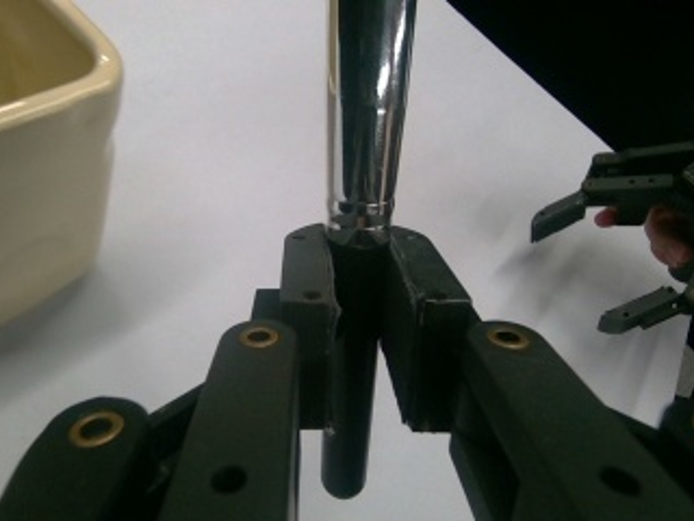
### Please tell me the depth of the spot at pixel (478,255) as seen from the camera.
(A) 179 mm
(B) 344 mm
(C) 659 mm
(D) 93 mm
B

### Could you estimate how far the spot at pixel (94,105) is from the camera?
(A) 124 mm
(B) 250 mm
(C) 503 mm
A

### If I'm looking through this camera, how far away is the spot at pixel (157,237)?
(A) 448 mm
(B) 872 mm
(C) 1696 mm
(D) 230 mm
D

